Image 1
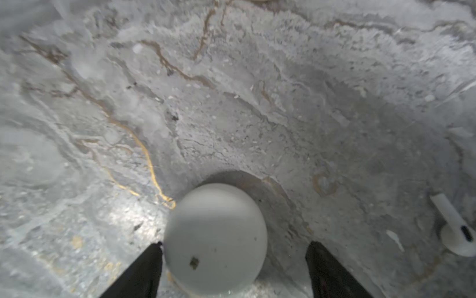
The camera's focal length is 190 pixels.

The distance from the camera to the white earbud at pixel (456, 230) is 10.3 centimeters.
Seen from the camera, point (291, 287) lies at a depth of 11.0 centimeters.
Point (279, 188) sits 10.9 centimeters from the camera.
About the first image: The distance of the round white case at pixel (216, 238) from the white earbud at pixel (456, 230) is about 12.4 centimeters.
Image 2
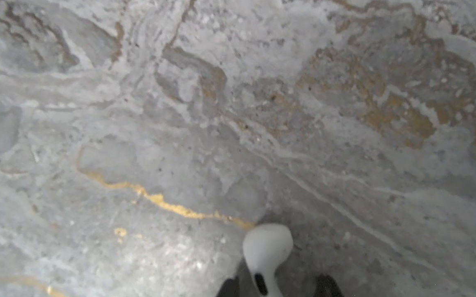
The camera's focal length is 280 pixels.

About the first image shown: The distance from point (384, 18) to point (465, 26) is 4.8 centimeters.
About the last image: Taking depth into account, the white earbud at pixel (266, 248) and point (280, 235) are 0.6 centimeters apart.
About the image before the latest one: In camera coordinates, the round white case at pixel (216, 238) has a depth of 8.7 centimeters.
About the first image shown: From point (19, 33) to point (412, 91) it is 22.0 centimeters.
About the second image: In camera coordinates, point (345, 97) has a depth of 9.3 centimeters.
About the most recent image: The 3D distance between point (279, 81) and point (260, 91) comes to 0.7 centimeters.
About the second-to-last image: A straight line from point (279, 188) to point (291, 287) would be 5.1 centimeters long.
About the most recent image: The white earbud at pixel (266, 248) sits 9.4 centimeters from the camera.
